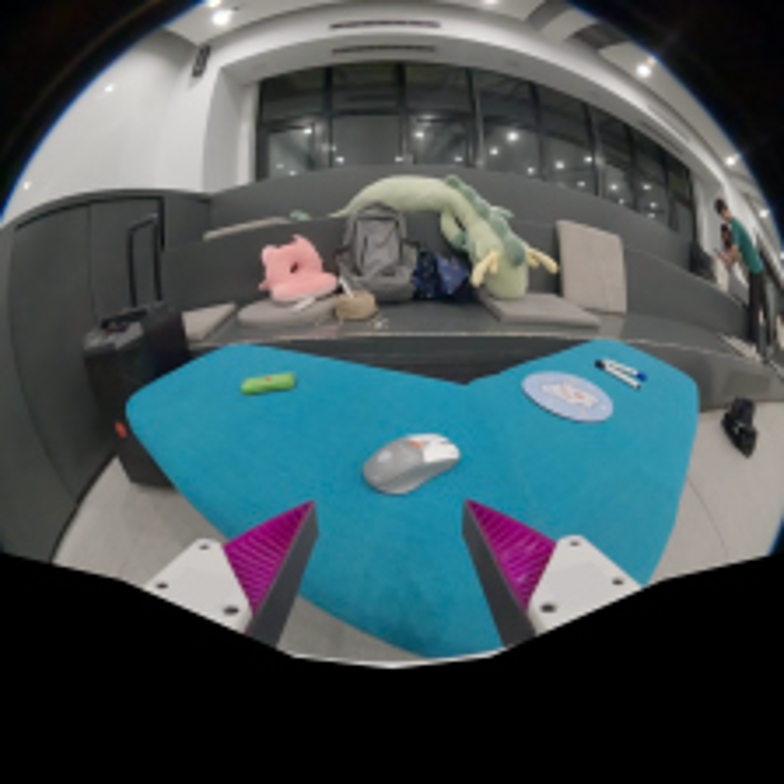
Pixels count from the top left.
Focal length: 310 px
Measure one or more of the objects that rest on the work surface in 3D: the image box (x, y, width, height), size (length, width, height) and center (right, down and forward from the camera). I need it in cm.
1. silver computer mouse: [364, 434, 98, 60]; [11.3, 4.8, 3.3]; [2.5, 9.0, 37.2] cm

